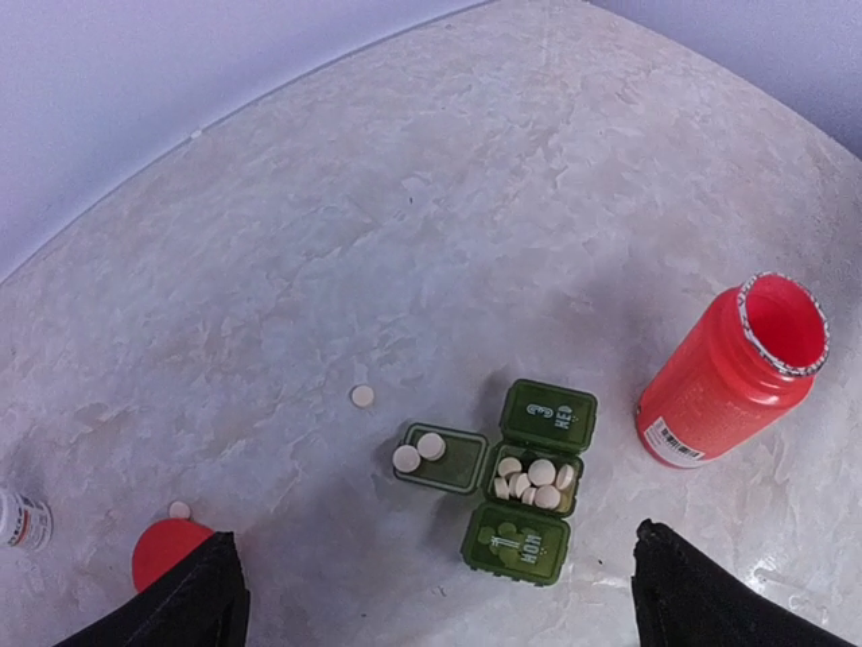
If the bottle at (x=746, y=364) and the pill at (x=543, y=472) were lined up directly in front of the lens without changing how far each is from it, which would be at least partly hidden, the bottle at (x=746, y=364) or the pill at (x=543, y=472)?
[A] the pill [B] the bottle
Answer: [A]
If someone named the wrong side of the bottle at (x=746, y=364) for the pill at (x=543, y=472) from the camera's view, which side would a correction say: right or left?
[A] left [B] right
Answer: [A]
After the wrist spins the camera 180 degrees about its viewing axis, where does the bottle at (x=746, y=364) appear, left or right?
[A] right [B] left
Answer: [B]
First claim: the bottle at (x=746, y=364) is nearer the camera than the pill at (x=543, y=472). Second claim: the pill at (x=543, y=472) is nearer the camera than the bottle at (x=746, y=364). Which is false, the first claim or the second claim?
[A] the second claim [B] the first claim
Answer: [A]
